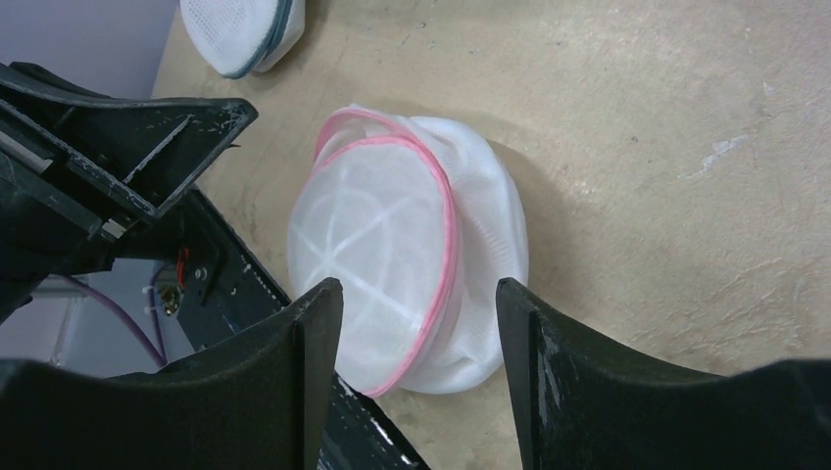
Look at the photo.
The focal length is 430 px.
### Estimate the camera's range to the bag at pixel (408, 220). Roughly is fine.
23 centimetres

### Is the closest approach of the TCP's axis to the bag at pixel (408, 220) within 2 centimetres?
No

